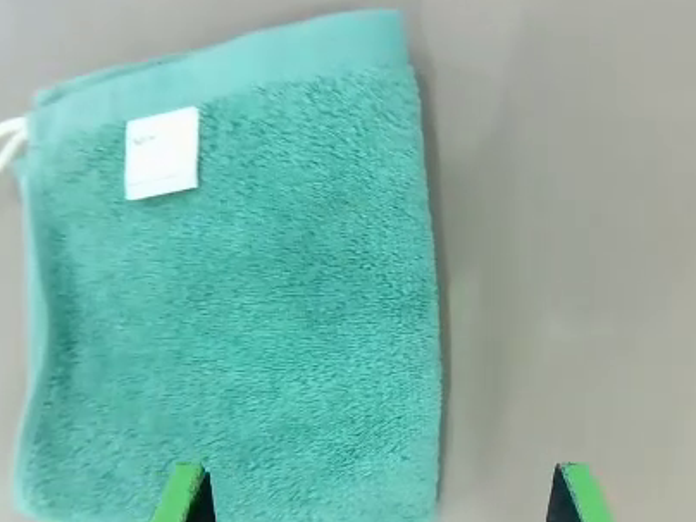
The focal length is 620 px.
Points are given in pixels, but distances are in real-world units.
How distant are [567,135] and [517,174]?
2.3cm

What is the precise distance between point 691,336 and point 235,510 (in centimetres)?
18.8

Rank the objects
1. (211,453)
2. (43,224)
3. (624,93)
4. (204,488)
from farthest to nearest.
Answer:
(43,224), (211,453), (624,93), (204,488)

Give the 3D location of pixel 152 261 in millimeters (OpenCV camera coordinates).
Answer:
(-79, -1, 244)

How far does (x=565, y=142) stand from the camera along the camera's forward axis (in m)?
0.209

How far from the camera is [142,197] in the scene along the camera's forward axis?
0.239 m

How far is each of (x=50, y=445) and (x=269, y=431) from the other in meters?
0.104

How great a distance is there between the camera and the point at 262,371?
233 mm

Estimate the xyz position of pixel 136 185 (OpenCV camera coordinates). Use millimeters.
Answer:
(-84, -31, 237)

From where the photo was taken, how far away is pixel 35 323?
25.5cm

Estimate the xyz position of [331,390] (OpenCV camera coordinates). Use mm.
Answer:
(-6, 47, 227)

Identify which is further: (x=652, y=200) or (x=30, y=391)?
(x=30, y=391)

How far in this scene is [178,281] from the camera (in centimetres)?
24.1

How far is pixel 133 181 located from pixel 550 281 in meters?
0.164

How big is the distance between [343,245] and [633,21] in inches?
5.27

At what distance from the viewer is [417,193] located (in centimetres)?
21.2

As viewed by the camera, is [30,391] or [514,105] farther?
[30,391]

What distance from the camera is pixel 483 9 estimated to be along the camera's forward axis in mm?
210

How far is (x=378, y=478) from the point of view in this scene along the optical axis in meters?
0.223

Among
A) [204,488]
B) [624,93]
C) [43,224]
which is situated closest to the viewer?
[204,488]

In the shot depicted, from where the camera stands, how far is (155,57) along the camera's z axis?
241mm

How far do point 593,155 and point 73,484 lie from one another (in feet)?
0.814

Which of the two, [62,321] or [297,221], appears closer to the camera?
[297,221]
